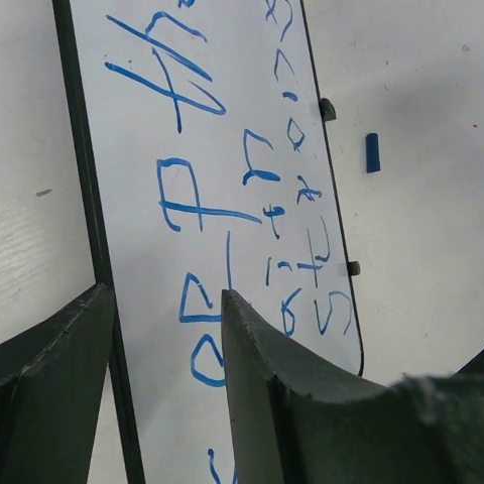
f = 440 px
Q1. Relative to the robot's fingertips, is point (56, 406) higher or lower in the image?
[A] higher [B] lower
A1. B

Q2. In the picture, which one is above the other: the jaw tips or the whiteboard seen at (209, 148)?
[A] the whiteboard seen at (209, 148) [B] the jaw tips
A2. A

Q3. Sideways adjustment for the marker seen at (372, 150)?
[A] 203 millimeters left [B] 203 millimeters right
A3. B

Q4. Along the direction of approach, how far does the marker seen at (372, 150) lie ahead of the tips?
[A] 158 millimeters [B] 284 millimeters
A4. B

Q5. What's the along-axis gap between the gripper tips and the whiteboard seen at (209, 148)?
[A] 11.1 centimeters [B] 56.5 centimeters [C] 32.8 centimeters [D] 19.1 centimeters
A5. A

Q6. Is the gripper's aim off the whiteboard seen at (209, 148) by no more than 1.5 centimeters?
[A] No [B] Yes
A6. A

